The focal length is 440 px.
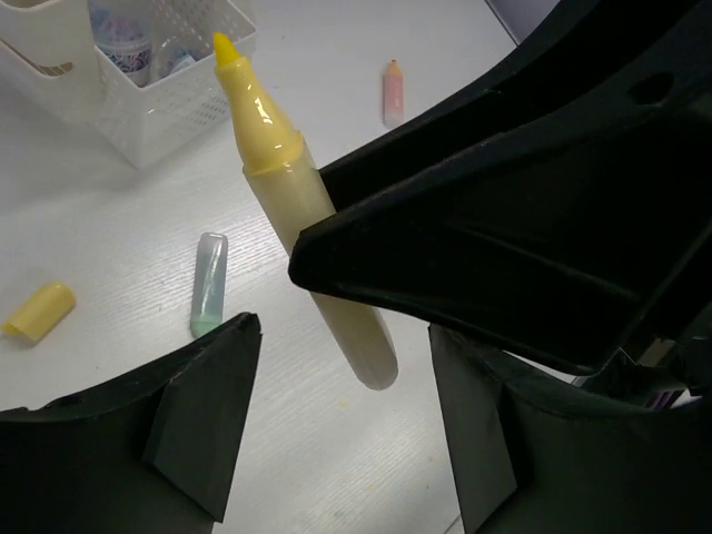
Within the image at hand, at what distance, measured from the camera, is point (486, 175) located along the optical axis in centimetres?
8.7

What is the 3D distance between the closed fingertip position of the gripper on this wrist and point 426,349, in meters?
0.30

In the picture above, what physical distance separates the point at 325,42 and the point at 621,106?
0.52 m

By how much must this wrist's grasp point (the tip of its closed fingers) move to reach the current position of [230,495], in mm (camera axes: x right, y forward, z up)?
(-88, 165, -146)

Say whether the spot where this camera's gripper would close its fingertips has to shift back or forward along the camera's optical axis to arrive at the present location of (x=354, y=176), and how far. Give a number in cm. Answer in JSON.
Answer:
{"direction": "back", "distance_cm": 3.0}

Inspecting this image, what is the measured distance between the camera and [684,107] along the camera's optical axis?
7.5 cm

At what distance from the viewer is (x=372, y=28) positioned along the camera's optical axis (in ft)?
1.87

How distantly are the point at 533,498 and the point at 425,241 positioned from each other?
52 mm

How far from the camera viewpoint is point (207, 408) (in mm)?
99

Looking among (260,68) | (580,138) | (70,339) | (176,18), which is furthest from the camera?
(260,68)

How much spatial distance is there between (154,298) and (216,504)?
0.27m

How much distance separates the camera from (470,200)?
9.1 cm

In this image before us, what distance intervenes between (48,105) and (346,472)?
351 mm

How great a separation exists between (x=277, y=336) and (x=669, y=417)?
0.35m

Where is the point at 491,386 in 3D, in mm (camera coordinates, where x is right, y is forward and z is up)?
(25, 82, -21)

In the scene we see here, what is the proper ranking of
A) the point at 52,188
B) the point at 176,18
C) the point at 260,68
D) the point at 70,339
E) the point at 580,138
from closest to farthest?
the point at 580,138 → the point at 70,339 → the point at 52,188 → the point at 176,18 → the point at 260,68

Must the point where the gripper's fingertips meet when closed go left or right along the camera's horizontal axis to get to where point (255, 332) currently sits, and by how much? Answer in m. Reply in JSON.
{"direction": "left", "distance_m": 0.028}

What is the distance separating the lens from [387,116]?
20.34 inches

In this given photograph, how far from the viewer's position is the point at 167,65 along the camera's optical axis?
37.1cm

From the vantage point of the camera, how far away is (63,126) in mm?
356

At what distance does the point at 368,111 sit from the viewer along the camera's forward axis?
51.2 centimetres

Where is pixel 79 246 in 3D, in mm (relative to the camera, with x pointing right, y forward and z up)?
(-214, 329, 21)

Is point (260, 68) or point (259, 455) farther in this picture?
point (260, 68)

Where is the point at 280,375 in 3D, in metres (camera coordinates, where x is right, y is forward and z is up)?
(-0.065, 0.361, -0.085)

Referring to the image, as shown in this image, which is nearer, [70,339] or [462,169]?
[462,169]

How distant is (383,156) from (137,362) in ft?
0.92

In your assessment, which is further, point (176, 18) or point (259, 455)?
point (176, 18)
